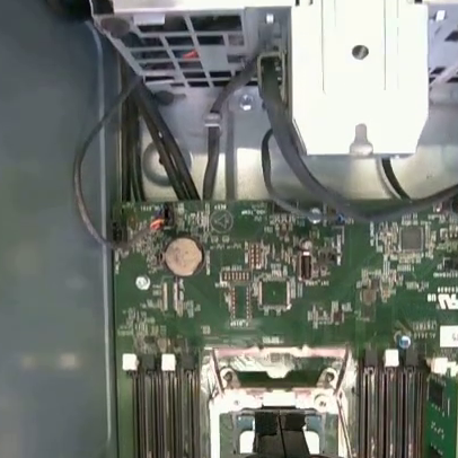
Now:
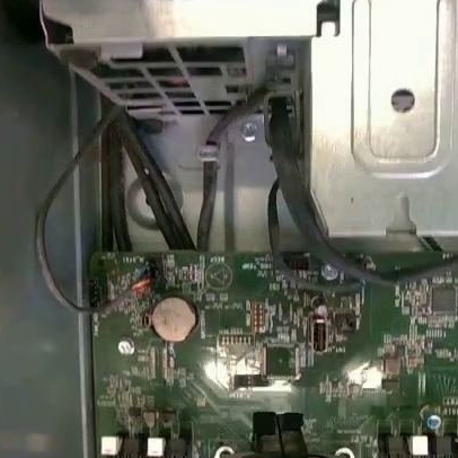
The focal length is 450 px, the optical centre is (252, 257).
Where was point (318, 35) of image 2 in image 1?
[297, 4]
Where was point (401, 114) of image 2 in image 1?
[359, 61]
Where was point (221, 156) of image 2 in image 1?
[223, 124]
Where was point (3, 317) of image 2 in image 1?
[51, 232]
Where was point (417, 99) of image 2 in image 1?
[371, 51]
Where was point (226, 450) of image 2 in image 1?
[229, 372]
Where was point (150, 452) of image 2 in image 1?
[164, 367]
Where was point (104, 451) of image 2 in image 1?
[124, 367]
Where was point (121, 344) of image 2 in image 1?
[138, 280]
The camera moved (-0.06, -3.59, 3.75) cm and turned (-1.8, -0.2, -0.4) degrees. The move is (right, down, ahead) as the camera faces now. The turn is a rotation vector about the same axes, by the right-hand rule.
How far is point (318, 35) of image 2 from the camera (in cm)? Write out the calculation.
Match in image 1: (297, 4)
Lens distortion: small
Without the rotation = (297, 4) rotated by (1.8, 0.2, 0.4) degrees = (301, -15)
Shift in y = -15 - 35 = -50 px
Pixels from centre = -15 - 257 = -272 px
Depth = (focal length * move down - pixels from centre * move ahead) / shift = (450 * (-3.59) - (-272) * 3.75) / (-50) = (-1615.5 - (-1020)) / (-50) = -595.5 / (-50) = 11.9 cm
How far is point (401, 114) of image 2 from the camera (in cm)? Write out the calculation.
Match in image 1: (359, 61)
Lens distortion: small
Without the rotation = (359, 61) rotated by (1.8, 0.2, 0.4) degrees = (364, 45)
Shift in y = 45 - 114 = -69 px
Pixels from centre = 45 - 257 = -212 px
Depth = (focal length * move down - pixels from centre * move ahead) / shift = (450 * (-3.59) - (-212) * 3.75) / (-69) = (-1615.5 - (-795)) / (-69) = -820.5 / (-69) = 11.9 cm
